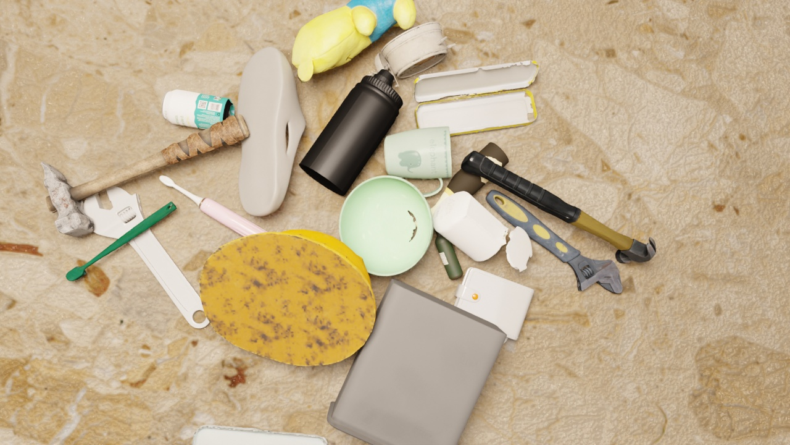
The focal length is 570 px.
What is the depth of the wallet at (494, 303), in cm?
90.7
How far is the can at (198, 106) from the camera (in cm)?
89.9
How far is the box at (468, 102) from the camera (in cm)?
94.1
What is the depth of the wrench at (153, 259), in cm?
88.3
